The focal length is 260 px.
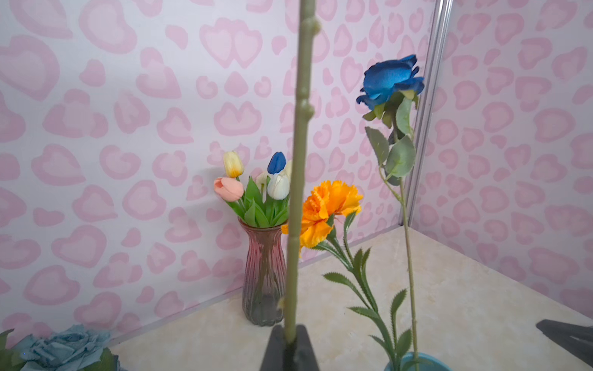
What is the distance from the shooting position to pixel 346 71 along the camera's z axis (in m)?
0.64

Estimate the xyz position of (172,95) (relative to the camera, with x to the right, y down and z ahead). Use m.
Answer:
(-0.220, -0.147, 0.446)

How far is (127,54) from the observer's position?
0.40 meters

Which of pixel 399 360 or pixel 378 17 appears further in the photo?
pixel 378 17

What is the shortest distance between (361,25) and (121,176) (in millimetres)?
605

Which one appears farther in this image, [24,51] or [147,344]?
[147,344]

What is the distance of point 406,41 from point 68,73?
0.76 metres

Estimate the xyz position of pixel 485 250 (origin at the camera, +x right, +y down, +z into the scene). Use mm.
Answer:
(550, 179, 761)

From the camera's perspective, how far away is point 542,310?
56.9 centimetres

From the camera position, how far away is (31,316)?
0.41 m

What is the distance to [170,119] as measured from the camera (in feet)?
1.49

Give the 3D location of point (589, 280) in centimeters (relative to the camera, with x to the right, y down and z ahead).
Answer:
(66.2, 20.2, 59.8)

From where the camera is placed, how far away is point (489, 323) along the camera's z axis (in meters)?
0.53

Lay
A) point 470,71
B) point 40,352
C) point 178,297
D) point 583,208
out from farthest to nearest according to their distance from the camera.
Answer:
point 470,71
point 583,208
point 178,297
point 40,352

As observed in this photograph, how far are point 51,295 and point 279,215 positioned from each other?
16.22 inches

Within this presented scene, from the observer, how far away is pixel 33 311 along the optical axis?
1.333ft

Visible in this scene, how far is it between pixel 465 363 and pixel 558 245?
40.6 centimetres

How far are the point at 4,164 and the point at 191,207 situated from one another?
269 millimetres

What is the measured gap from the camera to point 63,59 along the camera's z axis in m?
0.36

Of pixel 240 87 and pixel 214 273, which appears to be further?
pixel 214 273

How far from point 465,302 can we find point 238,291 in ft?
1.71

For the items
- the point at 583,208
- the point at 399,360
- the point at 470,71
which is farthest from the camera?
the point at 470,71

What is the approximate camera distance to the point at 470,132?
74.6cm
